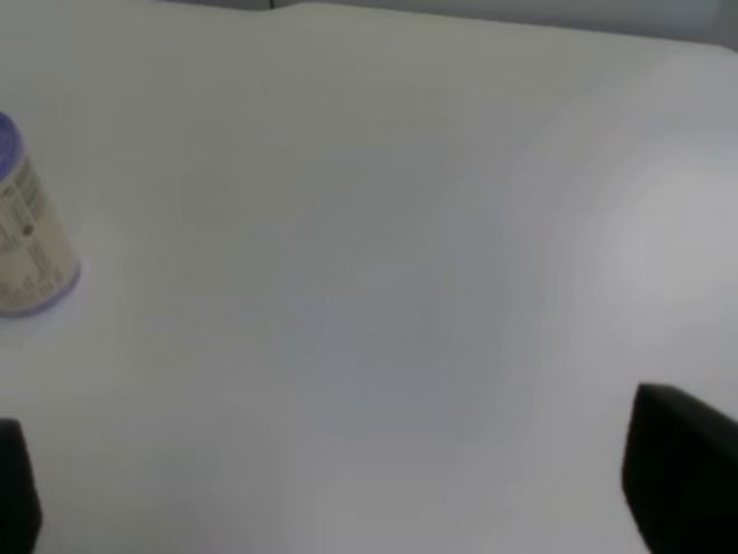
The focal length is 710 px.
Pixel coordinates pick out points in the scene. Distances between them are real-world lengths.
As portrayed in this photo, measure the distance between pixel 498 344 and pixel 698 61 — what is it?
0.326 metres

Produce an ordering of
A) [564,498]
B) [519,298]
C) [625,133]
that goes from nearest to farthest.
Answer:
[564,498], [519,298], [625,133]

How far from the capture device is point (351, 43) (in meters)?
0.570

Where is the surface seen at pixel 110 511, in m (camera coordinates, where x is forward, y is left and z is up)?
(0.354, 0.132, -0.109)

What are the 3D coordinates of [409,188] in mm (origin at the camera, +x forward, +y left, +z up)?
(484, -23, 70)

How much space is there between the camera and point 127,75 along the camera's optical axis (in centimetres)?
53.8

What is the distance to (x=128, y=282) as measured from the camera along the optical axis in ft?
1.418

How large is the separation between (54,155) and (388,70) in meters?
0.251

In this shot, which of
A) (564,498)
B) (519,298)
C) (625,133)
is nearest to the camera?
(564,498)

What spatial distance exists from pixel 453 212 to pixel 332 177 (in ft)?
0.286

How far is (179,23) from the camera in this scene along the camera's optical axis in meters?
0.575

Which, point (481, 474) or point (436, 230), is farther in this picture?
point (436, 230)

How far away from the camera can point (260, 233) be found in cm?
45.7

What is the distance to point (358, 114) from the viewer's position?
52.3 cm

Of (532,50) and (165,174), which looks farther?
(532,50)

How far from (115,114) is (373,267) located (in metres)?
0.227

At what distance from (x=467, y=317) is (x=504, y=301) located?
27mm

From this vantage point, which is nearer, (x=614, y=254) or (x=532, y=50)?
(x=614, y=254)

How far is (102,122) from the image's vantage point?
1.667 ft

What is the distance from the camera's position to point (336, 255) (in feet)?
1.473

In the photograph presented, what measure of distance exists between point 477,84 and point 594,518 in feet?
1.096

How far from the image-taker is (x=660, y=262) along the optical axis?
45.6cm

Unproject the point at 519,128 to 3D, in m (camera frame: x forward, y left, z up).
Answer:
(0.522, -0.106, 0.120)
